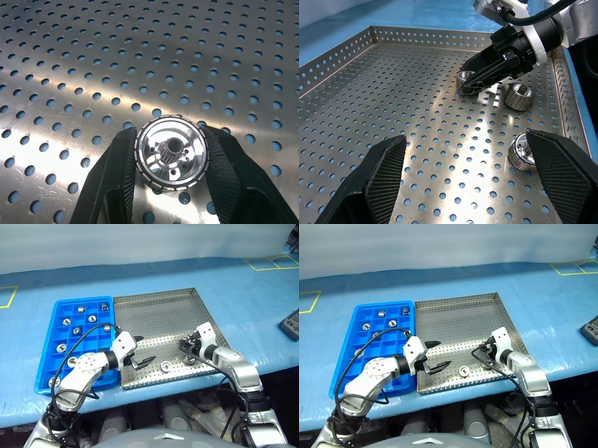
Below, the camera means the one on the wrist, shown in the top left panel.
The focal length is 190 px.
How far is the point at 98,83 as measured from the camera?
0.511 ft

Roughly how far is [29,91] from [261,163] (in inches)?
7.28

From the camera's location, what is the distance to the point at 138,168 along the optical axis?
91 mm

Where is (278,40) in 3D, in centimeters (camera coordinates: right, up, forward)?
(13.1, 7.0, 18.0)

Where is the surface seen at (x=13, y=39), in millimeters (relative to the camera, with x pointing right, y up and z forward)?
(-134, 72, 184)

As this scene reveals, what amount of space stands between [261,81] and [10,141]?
0.663 feet

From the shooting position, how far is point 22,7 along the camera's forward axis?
0.688ft

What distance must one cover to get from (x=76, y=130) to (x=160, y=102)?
67mm

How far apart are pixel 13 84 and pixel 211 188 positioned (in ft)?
0.56

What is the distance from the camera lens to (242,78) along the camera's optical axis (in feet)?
0.51

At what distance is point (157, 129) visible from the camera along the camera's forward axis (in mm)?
99

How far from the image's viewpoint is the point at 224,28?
188 millimetres

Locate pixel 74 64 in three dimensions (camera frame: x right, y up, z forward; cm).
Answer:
(-6.6, 4.2, 16.6)

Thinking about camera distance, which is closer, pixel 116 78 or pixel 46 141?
pixel 46 141

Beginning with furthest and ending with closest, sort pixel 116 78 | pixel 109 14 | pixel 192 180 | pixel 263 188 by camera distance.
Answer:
pixel 109 14 > pixel 116 78 > pixel 192 180 > pixel 263 188

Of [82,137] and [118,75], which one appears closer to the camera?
[82,137]

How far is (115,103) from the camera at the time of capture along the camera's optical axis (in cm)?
14.5

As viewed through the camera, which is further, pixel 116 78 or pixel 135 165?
pixel 116 78

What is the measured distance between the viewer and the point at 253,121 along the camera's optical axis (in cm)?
13.7

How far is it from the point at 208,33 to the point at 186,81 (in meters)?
0.07

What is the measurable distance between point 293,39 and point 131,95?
0.563ft

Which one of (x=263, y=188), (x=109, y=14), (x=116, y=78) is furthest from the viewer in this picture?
(x=109, y=14)

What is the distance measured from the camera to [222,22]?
0.20m
